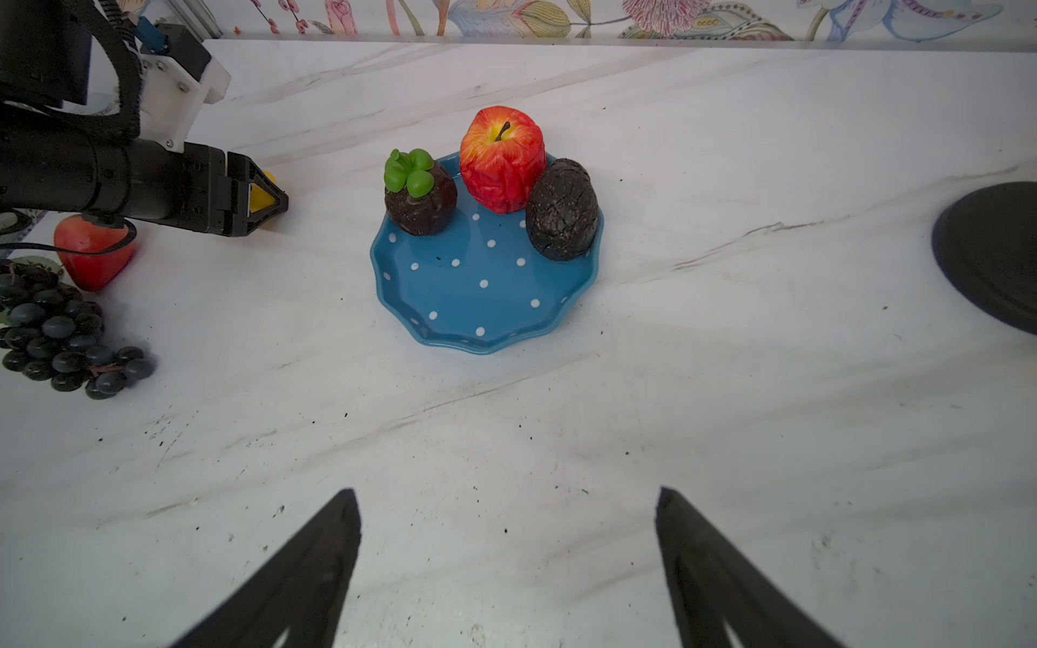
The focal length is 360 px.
Compared with the red apple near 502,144, which side edge of the frame is the red strawberry near 92,271 closer to, right or left?
=> left
Which way, right or left in the image, would the red strawberry near 92,271 be shoved if the dark avocado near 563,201 were pushed straight into it?
=> left
